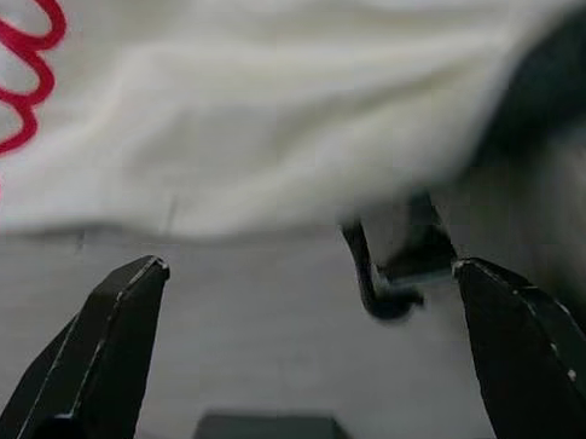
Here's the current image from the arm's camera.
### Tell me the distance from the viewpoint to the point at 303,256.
57.9 cm

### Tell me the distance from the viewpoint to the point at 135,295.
8.8 cm

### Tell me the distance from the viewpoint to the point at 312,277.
58.4 cm

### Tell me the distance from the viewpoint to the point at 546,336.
7.6 cm

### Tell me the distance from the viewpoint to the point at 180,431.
60.7 cm

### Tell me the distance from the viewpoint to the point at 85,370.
7.0 cm

